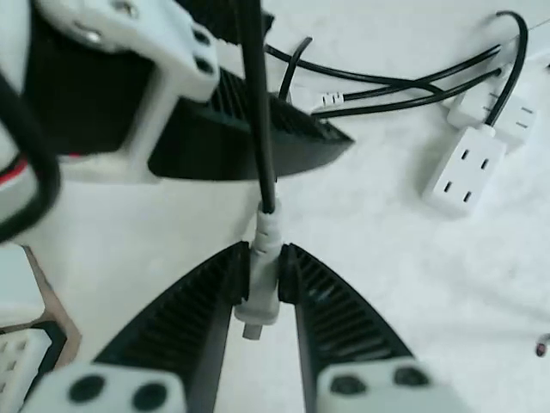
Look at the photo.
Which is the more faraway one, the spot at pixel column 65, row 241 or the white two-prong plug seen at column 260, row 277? the spot at pixel column 65, row 241
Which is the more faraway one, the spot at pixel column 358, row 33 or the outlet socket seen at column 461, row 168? the spot at pixel column 358, row 33
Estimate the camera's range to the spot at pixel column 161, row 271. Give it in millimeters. 234 millimeters
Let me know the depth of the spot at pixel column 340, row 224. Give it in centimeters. 24.4 centimeters
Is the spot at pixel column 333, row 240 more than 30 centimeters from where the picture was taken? no
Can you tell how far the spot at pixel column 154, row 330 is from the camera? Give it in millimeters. 90 millimeters
